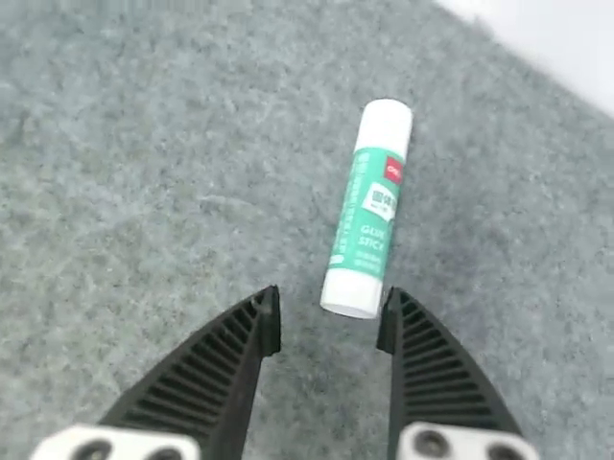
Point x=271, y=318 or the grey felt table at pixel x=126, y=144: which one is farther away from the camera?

The grey felt table at pixel x=126, y=144 is the more distant one.

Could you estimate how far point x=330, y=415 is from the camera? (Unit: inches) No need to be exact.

About 6 inches.

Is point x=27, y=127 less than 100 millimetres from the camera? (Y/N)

N

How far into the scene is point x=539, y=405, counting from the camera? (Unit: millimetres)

Roughly 185 millimetres from the viewpoint.

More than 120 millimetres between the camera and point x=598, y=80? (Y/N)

Y

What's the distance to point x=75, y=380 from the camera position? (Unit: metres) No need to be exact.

About 0.14 metres.

